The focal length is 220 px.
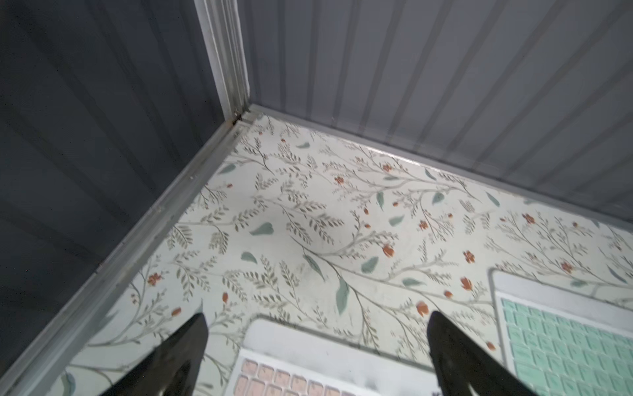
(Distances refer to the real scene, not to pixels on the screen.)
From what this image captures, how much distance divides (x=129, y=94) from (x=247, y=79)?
22.3 cm

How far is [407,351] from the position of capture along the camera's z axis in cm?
24.4

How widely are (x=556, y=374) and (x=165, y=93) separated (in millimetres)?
575

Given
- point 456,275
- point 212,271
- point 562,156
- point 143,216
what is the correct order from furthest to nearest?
point 562,156 → point 143,216 → point 456,275 → point 212,271

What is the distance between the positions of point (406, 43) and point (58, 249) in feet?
1.612

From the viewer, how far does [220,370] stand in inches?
8.64

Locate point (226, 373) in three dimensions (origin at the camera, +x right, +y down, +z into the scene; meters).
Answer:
(-0.088, 0.163, 0.219)

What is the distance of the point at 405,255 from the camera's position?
30.5 centimetres

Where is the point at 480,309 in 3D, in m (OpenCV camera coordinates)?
(0.204, 0.130, 0.275)

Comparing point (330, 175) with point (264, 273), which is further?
point (330, 175)

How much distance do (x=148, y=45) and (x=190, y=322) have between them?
0.326 metres

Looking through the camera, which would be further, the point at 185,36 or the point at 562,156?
the point at 562,156

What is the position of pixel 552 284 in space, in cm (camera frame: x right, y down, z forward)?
(32.3, 11.1, 30.2)

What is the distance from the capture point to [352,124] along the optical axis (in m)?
0.445

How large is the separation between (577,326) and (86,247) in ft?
1.982

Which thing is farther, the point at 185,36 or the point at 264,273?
the point at 185,36

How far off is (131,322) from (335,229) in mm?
251

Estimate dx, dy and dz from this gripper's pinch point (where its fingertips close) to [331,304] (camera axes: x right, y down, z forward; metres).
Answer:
(0.018, 0.068, 0.167)

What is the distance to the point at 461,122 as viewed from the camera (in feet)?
1.224

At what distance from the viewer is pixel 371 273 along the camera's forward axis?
0.287 m

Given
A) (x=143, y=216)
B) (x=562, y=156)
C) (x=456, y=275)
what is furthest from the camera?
(x=562, y=156)

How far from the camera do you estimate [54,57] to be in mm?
198

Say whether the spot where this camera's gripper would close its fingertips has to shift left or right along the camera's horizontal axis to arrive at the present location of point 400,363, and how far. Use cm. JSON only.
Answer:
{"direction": "right", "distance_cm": 9.0}

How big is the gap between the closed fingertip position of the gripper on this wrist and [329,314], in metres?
0.179

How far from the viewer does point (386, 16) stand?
305 millimetres

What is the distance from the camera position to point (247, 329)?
9.47 inches

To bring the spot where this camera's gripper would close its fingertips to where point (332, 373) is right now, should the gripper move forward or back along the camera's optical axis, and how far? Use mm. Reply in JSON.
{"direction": "forward", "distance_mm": 130}
